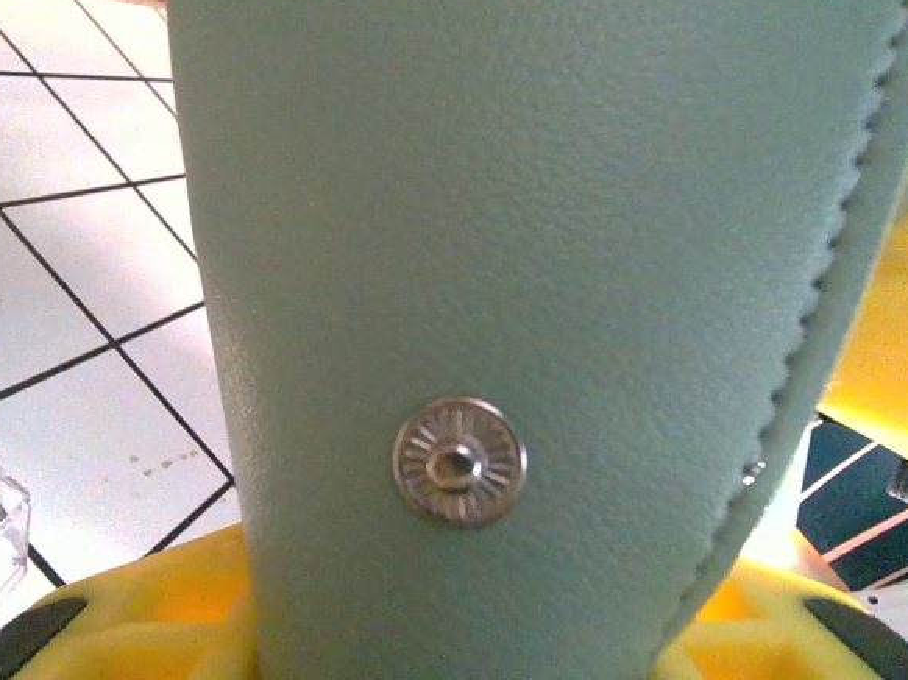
Query: Report fingertip-to-round metal snap at x=459, y=460 range. Measure in centimeters. Roughly is fine.
Result: 5 cm.
